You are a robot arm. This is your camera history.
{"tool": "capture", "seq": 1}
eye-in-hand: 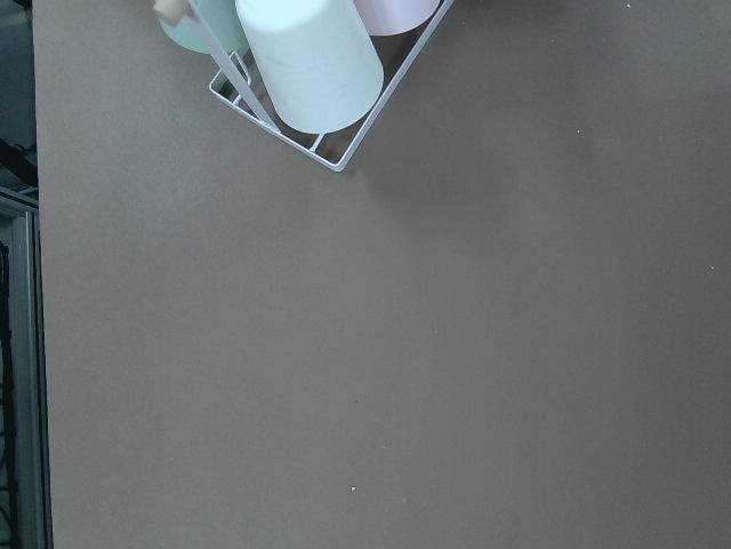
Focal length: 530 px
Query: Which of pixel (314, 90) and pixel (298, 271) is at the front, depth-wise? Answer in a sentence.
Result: I'd say pixel (314, 90).
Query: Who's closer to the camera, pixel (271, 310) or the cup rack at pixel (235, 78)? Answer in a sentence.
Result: The nearer one is the cup rack at pixel (235, 78).
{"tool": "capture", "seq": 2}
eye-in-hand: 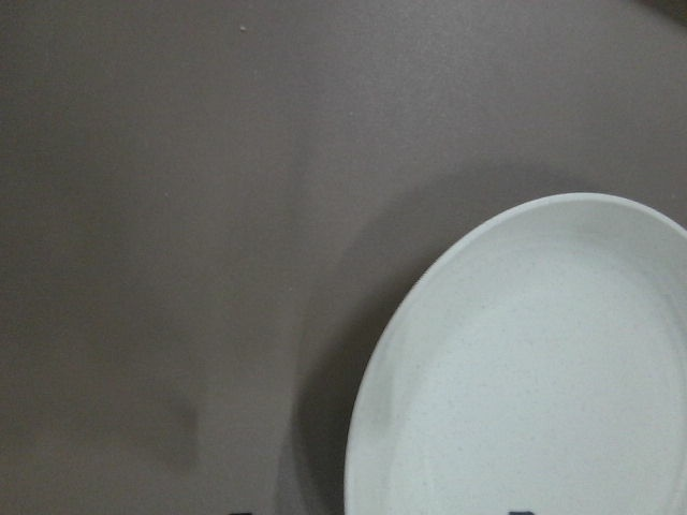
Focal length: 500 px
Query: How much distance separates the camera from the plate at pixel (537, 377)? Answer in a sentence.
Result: The plate at pixel (537, 377) sits about 8.2in away.
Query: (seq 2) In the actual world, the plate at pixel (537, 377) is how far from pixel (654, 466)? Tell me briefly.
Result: Roughly 3.1in.
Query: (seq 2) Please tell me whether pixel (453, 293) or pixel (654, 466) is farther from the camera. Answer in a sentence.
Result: It's pixel (654, 466).
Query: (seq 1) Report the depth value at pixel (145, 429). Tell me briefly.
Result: About 16.5in.
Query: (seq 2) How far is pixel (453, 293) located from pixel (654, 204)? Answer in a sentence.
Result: It comes to 4.6in.
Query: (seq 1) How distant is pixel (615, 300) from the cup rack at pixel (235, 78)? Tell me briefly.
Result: Best guess: 12.0in.
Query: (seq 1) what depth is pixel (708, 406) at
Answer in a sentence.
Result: Its depth is about 14.5in.
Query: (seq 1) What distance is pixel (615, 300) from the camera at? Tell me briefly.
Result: About 15.2in.
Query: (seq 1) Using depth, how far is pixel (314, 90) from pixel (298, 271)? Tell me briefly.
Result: About 6.0in.
